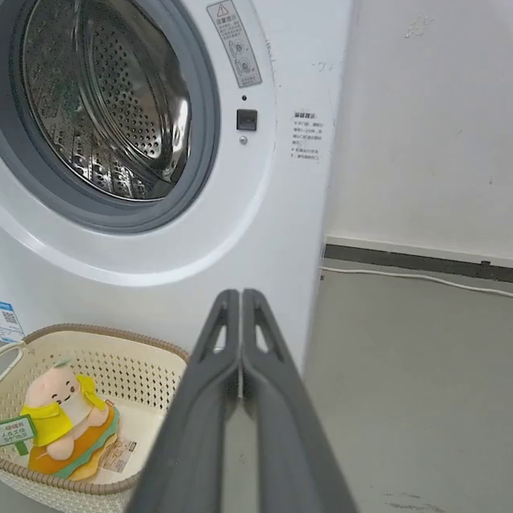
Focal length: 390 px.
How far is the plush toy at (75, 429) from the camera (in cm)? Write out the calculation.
Real size ≈ 13.4 cm
Endpoints: (25, 402), (106, 446)
Size in the image = √((106 − 25)² + (446 − 402)²) = 92 px
Depth = focal length × real size / size in the image = 390 × 13.4 / 92 = 56.8 cm
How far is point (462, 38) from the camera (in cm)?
73.5
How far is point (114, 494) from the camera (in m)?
0.43
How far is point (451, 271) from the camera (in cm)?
99.2
